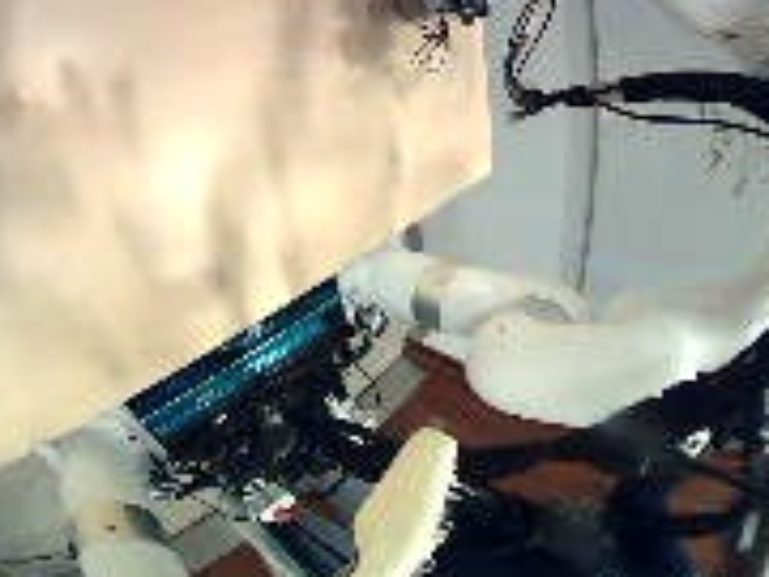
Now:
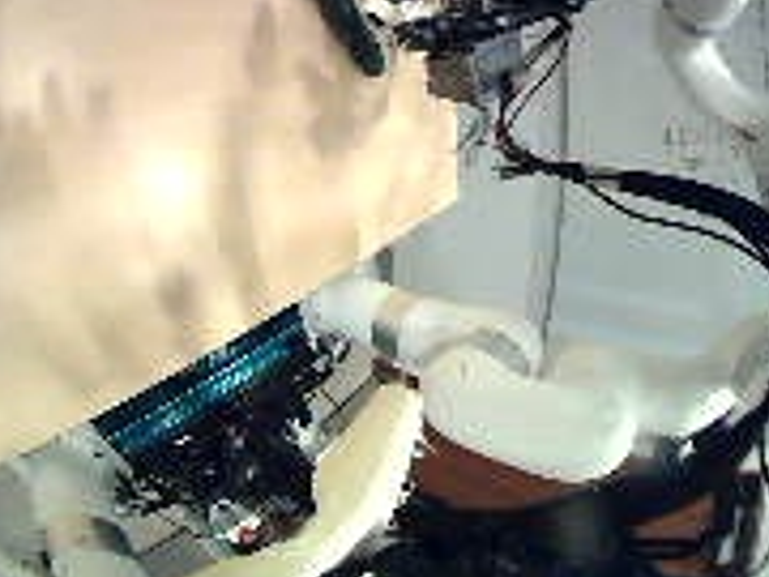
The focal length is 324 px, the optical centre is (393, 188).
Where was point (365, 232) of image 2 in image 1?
[399, 202]
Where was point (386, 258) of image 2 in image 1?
[416, 238]
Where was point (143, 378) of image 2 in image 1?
[176, 359]
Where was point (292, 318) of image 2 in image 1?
[329, 292]
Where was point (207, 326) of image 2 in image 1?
[240, 304]
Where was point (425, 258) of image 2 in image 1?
[456, 235]
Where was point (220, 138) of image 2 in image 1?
[246, 112]
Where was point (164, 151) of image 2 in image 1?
[189, 127]
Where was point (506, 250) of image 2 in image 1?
[537, 222]
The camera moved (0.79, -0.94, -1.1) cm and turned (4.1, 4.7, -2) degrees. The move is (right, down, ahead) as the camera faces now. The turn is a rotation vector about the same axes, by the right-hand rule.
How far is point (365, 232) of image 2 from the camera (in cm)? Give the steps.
In image 1: (399, 202)
Lens distortion: small
With the camera's turn undone = (399, 202) rotated by (-4.1, -4.7, 2) degrees = (371, 225)
Parallax in y = 225 - 232 = -7 px, too small to triangulate
Estimated depth ≈ 48.8 cm
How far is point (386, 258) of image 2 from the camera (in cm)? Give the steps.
In image 1: (416, 238)
Lens distortion: small
With the camera's turn undone = (416, 238) rotated by (-4.1, -4.7, 2) degrees = (387, 262)
Parallax in y = 262 - 258 = 4 px, too small to triangulate
Estimated depth ≈ 161.8 cm
